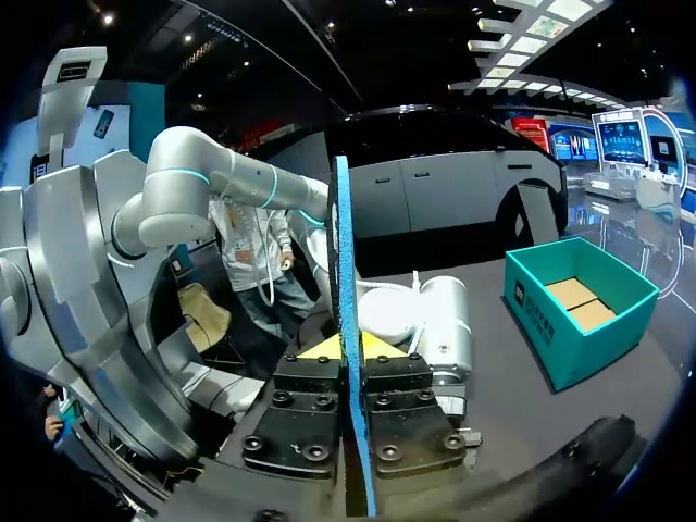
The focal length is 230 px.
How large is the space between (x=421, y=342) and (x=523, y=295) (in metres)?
0.302

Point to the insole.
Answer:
[342, 240]

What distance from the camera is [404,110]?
2.149 metres

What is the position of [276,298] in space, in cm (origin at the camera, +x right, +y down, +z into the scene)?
(-46.6, 29.0, 133.6)

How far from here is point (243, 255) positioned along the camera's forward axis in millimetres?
1229

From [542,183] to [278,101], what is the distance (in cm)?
475.6

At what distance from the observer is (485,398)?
29.9 cm

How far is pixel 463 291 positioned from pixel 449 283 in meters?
0.033

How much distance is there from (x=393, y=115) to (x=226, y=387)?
2697mm

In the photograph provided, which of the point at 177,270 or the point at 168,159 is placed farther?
the point at 177,270

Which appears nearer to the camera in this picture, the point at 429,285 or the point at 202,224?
the point at 202,224

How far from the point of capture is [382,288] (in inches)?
15.67

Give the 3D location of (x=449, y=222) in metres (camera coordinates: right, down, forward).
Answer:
(1.067, -0.316, 2.386)

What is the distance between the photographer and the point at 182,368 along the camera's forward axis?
0.819 m

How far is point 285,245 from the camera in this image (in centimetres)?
130.4

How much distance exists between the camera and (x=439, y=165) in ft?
7.170

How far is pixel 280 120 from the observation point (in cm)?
402.3
